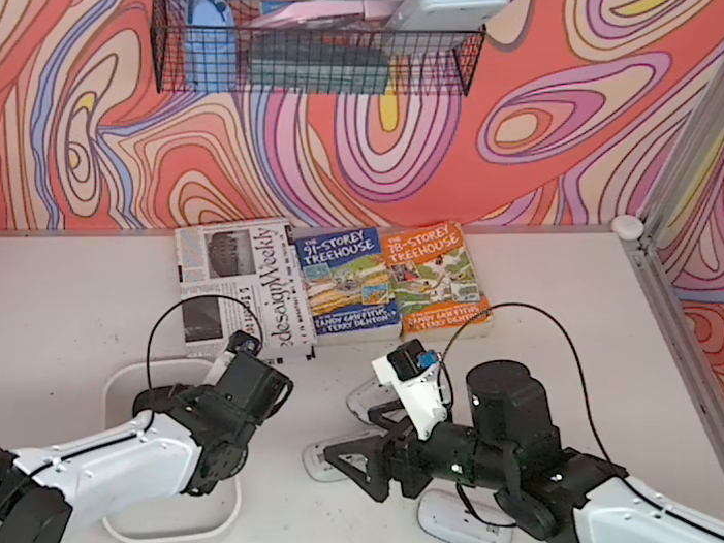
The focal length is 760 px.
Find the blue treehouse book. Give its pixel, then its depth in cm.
(345, 276), 113.9 cm
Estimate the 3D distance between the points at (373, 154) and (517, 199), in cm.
26.7
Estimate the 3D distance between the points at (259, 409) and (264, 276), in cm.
40.2
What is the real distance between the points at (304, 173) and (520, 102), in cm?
33.1
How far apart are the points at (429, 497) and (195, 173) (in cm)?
59.2
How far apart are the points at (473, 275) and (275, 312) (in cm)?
30.5
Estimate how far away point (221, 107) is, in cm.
109.6
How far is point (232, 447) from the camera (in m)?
0.692
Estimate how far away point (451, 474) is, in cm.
73.3
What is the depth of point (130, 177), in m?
1.182
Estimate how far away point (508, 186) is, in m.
1.208
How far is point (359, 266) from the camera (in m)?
1.147
